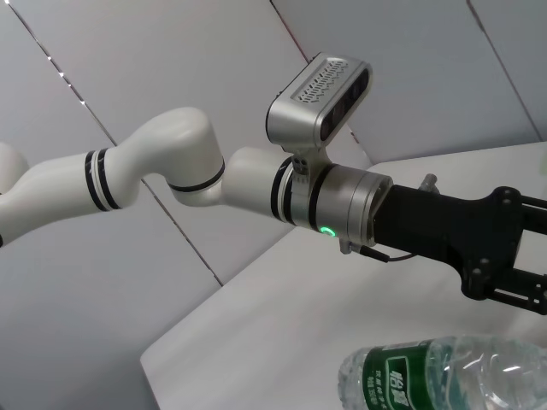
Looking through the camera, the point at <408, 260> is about 64 centimetres away.
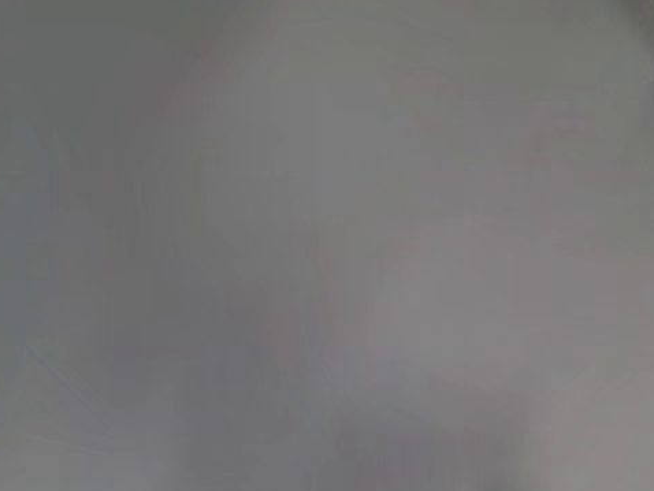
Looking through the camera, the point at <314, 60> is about 24 centimetres away.
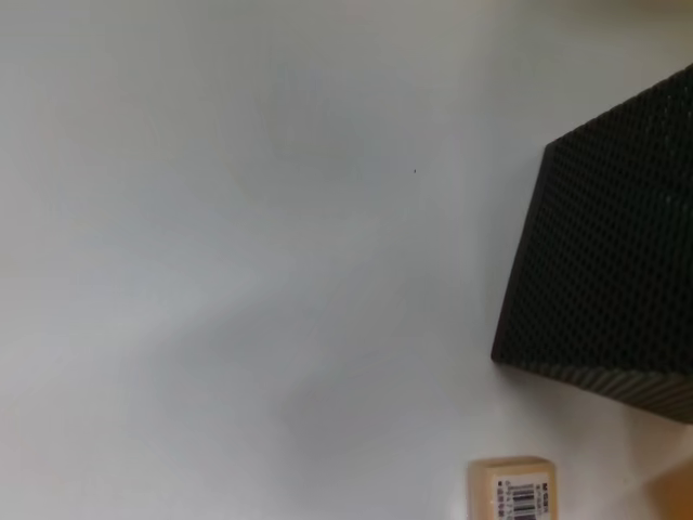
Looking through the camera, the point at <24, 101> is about 17 centimetres away.
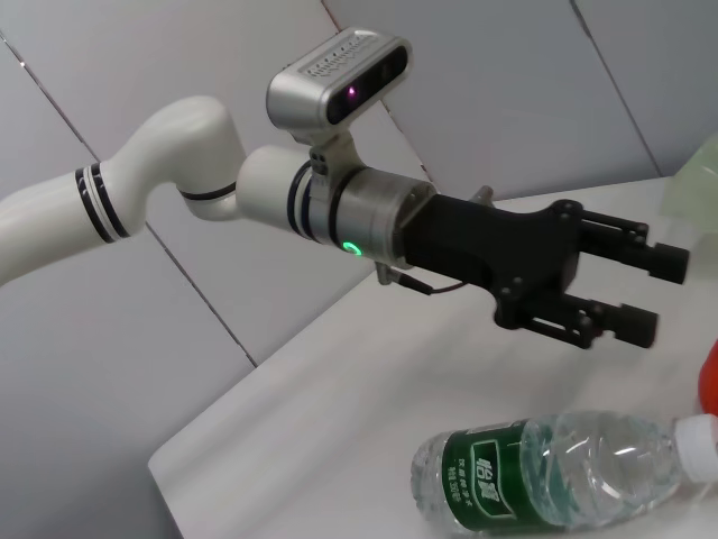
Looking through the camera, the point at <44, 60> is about 84 centimetres away.
